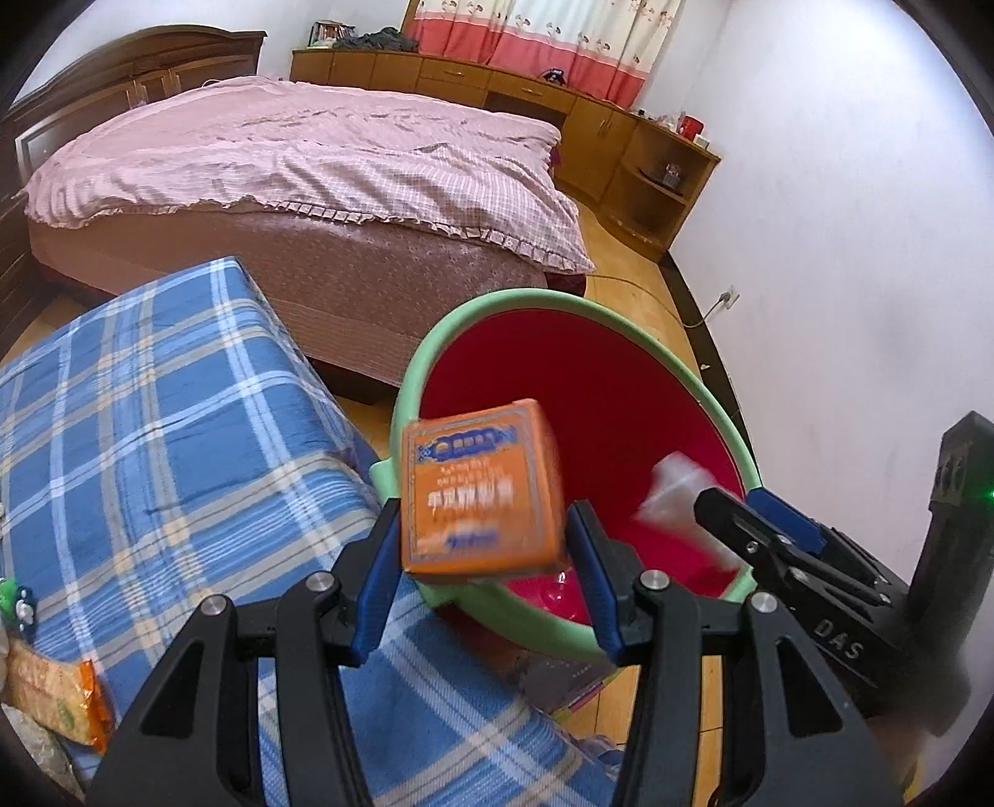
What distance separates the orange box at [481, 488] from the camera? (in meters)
0.100 meters

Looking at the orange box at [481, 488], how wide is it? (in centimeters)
4.5 centimeters

